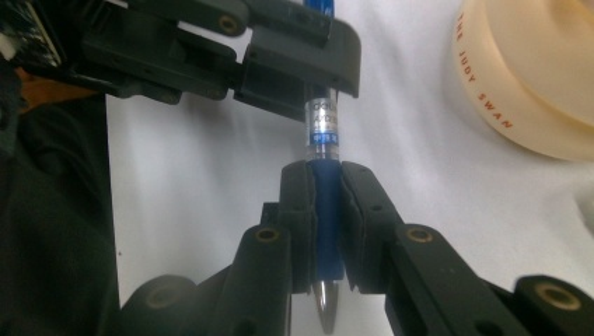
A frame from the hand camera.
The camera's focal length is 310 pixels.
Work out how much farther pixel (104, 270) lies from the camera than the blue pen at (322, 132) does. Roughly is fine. 15 centimetres
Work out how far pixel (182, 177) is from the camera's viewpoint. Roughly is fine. 16 centimetres
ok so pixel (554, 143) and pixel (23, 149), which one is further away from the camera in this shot pixel (23, 149)
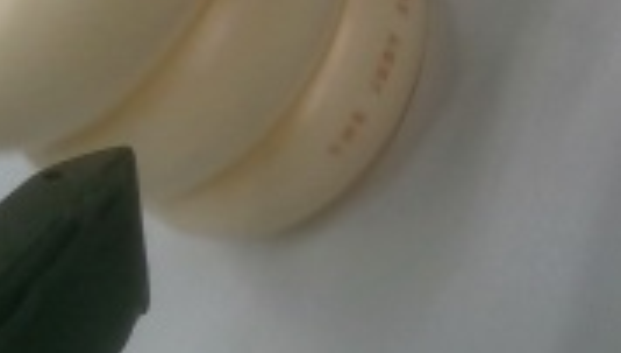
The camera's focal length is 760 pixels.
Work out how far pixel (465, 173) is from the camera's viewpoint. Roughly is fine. 18 centimetres
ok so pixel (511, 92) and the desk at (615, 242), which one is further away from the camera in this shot pixel (511, 92)
